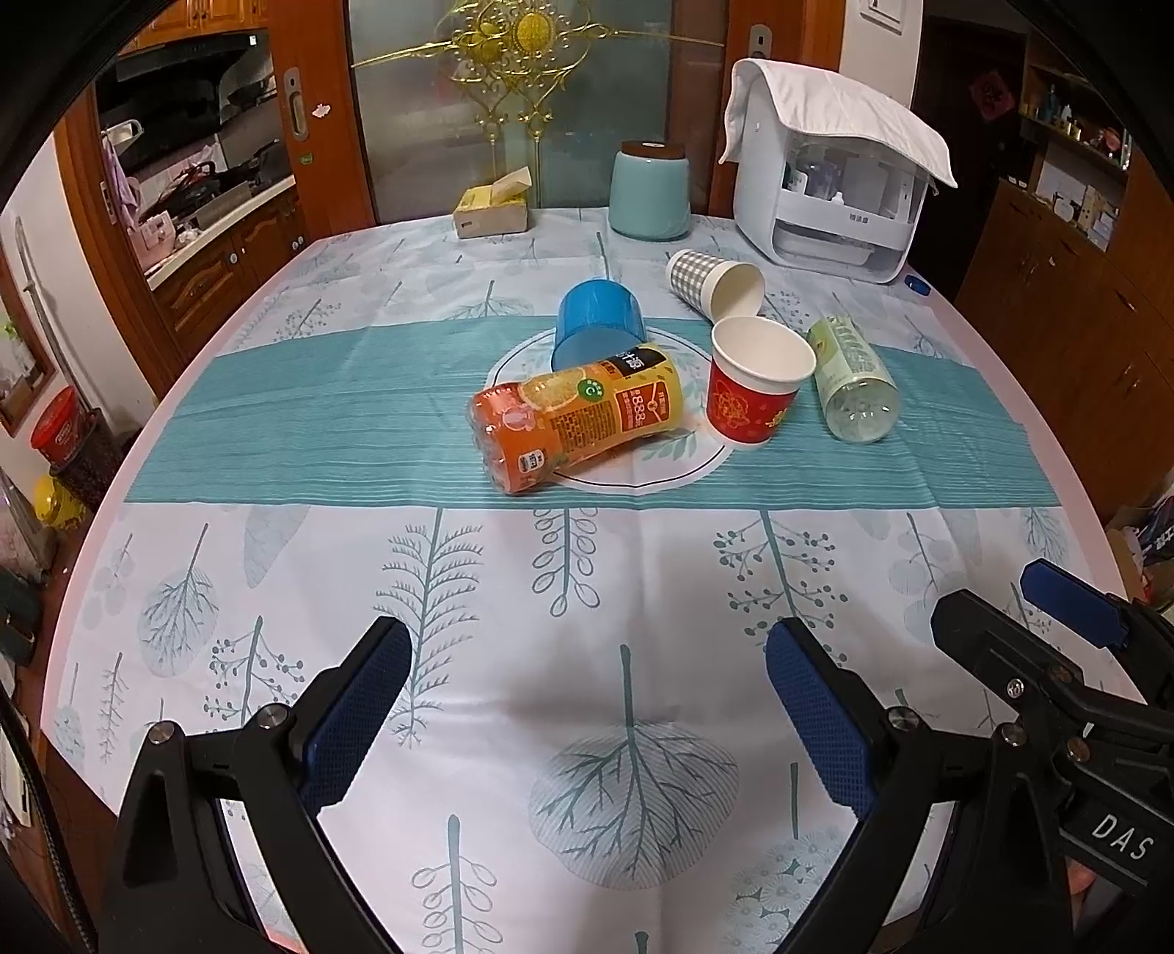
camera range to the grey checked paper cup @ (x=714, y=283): 13.8 in
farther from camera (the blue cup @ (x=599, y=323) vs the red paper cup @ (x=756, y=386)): the blue cup
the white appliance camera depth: 16.4 in
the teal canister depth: 18.6 in
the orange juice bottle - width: 2.1 in
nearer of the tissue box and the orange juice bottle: the orange juice bottle
